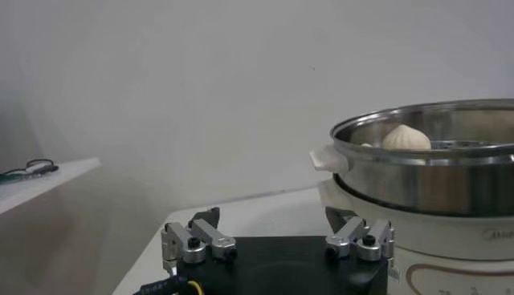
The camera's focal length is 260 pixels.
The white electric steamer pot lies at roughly 26.6 centimeters from the camera.
